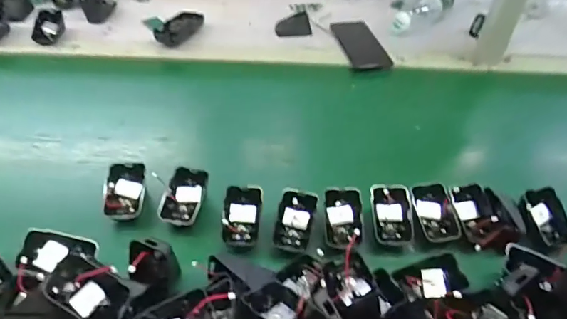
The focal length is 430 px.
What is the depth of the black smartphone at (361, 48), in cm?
79.6
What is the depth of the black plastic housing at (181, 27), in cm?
79.1
